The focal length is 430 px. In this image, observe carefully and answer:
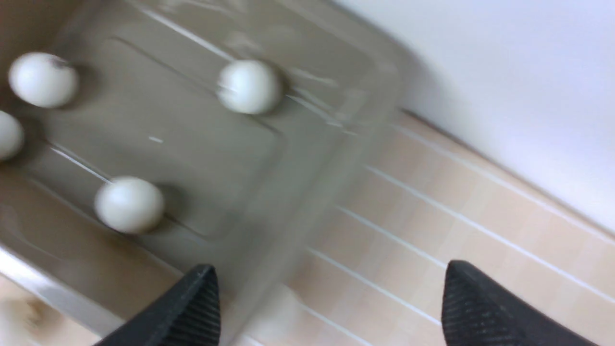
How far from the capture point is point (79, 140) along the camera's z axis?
0.336 m

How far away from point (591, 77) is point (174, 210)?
27.5 cm

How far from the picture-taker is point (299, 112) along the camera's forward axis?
0.342 meters

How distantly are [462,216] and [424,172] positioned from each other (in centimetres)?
4.4

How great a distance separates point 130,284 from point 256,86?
0.156 meters

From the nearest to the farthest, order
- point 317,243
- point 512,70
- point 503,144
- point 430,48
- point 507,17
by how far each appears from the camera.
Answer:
point 507,17
point 512,70
point 430,48
point 503,144
point 317,243

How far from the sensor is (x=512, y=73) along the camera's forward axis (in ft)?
0.735

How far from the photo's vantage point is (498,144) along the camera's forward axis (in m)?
0.308

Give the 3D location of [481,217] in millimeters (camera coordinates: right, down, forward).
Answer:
(125, 28, 333)

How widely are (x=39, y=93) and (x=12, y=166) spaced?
0.062m

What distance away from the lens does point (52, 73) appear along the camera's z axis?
1.035 ft

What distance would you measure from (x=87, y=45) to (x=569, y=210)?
397 mm

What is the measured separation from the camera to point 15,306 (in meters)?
0.299

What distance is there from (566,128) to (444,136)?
10.8 centimetres

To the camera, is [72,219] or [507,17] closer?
[507,17]

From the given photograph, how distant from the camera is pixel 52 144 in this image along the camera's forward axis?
33.5 cm

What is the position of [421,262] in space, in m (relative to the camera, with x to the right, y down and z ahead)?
(0.078, 0.061, 0.327)

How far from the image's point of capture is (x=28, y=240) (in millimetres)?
257

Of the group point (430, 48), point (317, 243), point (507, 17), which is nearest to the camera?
point (507, 17)

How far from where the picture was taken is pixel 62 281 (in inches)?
9.39

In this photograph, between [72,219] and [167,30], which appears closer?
[72,219]

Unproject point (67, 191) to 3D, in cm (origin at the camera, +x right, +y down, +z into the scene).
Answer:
(-18.7, 0.8, 33.0)

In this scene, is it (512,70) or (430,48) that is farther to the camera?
(430,48)
